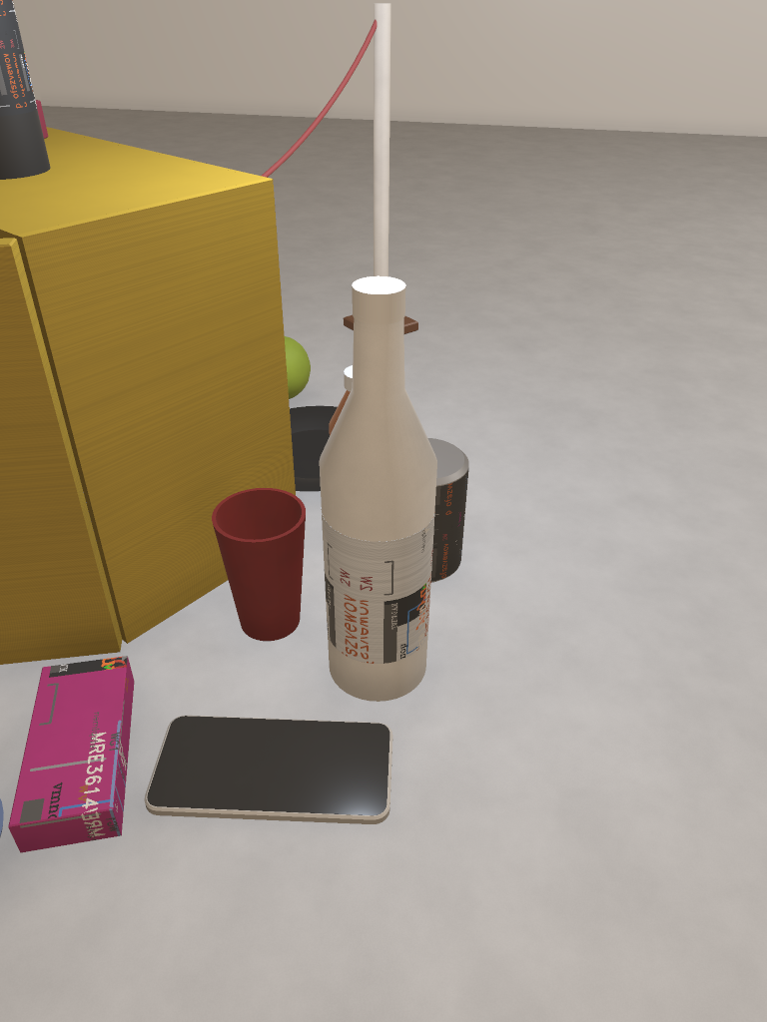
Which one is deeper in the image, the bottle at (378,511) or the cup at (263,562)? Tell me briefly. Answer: The cup sits farther back.
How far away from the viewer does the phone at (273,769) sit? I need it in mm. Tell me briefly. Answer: Roughly 516 mm.
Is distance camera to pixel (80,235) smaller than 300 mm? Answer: No.
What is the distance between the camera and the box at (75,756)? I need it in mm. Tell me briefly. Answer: Looks like 499 mm.
